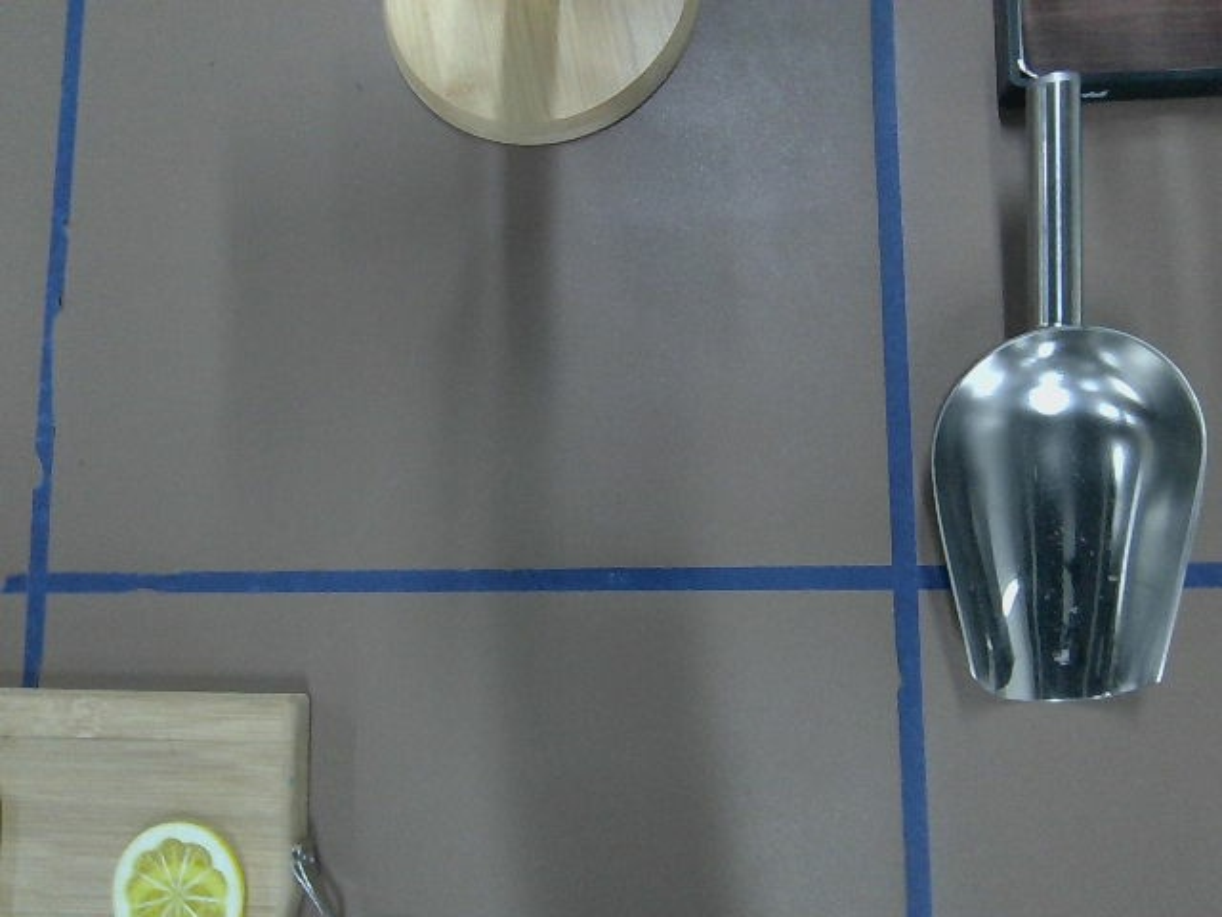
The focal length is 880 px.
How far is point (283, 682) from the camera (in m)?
0.401
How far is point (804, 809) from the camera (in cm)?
36.7
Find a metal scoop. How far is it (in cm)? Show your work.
Pixel: (1072, 434)
Endpoints: (1068, 73), (1068, 698)
Span in the image = 698 - 73 = 625 px
Physical span ≈ 23.7 cm
Distance = focal length * physical span / span in the image = 880 * 23.7 / 625 = 33.4 cm
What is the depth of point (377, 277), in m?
0.415
